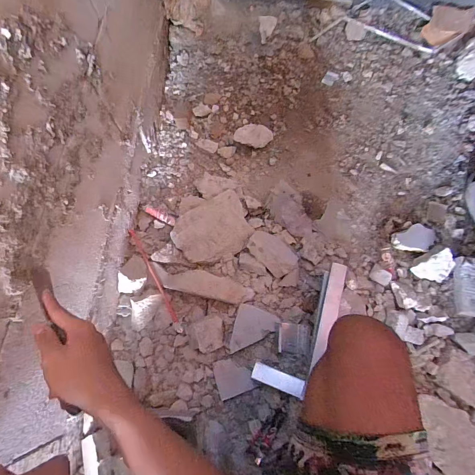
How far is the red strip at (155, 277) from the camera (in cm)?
73.6
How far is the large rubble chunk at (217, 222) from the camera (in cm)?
75.8
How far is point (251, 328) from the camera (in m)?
0.688
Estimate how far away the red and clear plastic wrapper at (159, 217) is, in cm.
80.1
